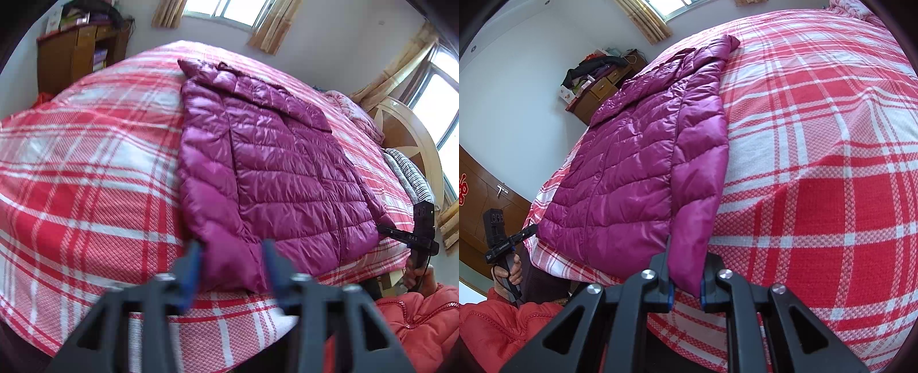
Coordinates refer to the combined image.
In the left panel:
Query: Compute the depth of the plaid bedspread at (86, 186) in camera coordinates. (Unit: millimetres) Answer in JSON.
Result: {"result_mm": 126}
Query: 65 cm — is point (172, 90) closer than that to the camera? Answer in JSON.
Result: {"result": true}
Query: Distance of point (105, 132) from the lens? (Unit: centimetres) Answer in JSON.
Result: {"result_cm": 16.9}
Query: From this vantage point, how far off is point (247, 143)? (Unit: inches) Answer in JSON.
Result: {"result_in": 10.1}
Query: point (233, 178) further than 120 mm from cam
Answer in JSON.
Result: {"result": true}
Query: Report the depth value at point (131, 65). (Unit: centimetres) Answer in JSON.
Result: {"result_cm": 32.7}
